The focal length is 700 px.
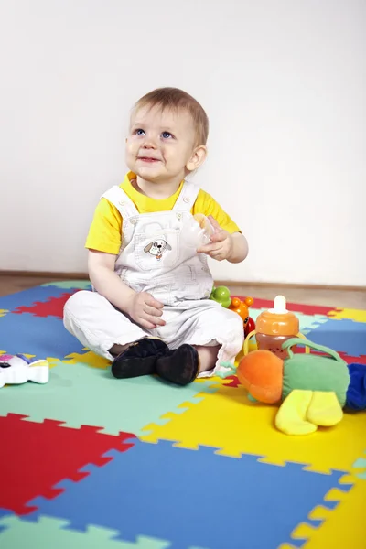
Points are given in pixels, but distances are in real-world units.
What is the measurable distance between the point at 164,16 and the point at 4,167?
758 mm

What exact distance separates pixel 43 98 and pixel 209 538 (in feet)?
6.47

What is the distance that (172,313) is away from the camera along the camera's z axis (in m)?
1.41

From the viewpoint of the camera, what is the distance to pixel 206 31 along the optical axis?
2.27 metres

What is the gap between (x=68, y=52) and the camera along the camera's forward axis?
2.38 meters

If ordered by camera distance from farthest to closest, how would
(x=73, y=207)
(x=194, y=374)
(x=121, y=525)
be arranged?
(x=73, y=207) → (x=194, y=374) → (x=121, y=525)

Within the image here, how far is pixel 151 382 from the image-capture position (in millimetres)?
1245

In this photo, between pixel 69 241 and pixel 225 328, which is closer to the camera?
pixel 225 328

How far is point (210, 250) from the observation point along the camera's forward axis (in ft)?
4.35

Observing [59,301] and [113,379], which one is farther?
[59,301]

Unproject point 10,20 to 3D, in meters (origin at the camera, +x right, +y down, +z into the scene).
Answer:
(-0.59, -0.87, 2.39)

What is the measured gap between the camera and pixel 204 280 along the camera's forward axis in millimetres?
1490

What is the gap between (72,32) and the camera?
7.75 ft

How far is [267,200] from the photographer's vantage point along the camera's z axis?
91.2 inches

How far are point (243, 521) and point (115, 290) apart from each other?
0.70 metres

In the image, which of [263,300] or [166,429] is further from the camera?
[263,300]

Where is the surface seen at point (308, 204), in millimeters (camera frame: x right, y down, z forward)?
(413, -230, 2297)

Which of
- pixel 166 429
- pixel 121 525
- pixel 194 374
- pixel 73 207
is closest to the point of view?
pixel 121 525

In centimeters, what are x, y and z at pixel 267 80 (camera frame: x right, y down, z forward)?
(27, -62, 225)

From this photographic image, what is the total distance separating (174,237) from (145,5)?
1.19m

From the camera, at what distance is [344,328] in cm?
175

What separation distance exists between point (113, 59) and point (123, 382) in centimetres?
143

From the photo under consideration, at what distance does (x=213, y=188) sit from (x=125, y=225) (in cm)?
96
